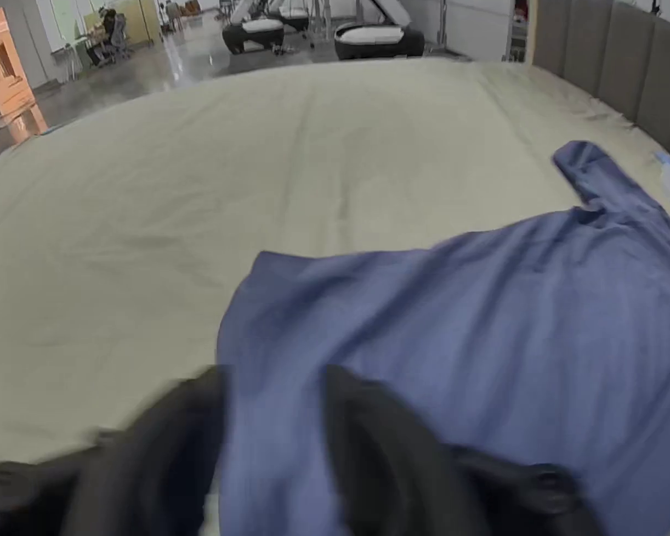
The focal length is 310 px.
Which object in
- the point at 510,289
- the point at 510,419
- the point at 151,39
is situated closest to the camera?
the point at 510,419

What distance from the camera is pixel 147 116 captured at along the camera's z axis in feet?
1.810

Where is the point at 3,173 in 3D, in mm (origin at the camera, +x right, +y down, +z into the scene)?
(-845, -226, 454)

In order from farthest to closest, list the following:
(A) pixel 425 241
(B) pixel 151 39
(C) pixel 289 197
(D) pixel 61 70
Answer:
(B) pixel 151 39
(D) pixel 61 70
(C) pixel 289 197
(A) pixel 425 241

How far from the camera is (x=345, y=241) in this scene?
287 mm

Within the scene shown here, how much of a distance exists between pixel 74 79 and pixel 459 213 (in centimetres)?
744.5

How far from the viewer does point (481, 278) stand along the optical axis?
0.652ft

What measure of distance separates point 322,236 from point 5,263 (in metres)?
0.430

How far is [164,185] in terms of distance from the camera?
0.356 m

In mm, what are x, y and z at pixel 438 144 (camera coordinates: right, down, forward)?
(155, -172, 416)

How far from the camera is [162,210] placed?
1.052 ft

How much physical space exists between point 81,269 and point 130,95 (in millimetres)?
3346

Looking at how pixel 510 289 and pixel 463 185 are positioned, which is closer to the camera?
pixel 510 289

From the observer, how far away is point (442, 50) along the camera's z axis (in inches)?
107.44

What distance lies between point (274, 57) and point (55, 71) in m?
5.457

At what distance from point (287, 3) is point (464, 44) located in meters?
3.107

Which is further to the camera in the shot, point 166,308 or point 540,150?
point 540,150

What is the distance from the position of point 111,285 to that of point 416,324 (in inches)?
10.64

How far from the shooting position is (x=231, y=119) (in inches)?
19.31

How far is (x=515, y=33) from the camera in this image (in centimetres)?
186.0

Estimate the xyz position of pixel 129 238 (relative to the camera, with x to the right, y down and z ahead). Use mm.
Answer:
(-225, -28, 290)

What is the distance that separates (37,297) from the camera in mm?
229

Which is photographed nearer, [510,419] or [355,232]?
[510,419]
